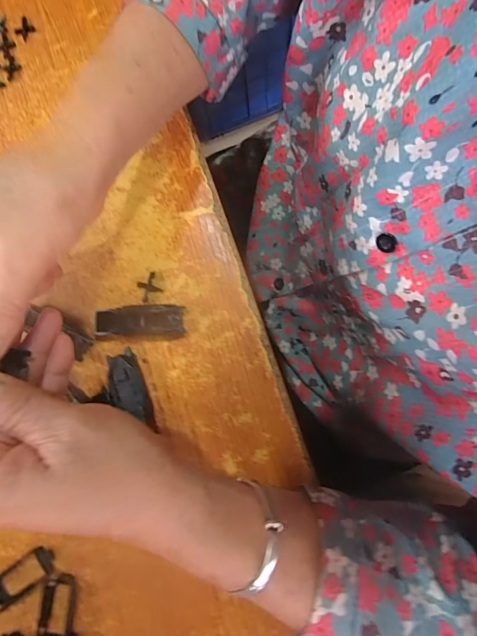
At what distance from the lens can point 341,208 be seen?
0.248 meters

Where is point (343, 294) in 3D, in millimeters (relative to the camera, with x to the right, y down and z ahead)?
(80, -20, 292)

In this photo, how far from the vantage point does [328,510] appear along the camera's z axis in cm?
22.7

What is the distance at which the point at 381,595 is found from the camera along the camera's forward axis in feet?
0.677

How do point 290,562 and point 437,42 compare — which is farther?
point 290,562

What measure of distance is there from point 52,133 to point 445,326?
226 mm

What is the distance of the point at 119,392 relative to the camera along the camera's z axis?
27.5 cm

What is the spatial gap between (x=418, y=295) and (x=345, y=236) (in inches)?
2.26

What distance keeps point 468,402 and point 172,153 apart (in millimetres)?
268

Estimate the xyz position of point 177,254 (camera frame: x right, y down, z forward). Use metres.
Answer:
(-0.048, -0.050, 0.288)

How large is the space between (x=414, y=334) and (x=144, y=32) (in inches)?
9.19

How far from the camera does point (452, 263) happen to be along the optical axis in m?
0.203

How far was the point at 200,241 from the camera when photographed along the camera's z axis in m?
0.287

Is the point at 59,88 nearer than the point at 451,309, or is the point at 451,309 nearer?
the point at 451,309

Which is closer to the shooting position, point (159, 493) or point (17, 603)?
point (159, 493)

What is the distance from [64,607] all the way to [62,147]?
30.9 cm

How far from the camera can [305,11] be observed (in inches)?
8.11

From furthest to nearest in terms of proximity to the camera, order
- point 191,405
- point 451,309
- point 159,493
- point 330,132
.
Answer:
point 191,405 → point 330,132 → point 451,309 → point 159,493

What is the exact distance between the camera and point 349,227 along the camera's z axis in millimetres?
233

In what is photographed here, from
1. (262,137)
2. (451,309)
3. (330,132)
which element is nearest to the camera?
(451,309)

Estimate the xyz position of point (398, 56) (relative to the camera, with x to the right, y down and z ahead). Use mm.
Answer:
(79, -130, 179)

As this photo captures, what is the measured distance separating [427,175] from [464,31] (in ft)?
0.195

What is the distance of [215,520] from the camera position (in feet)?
0.639
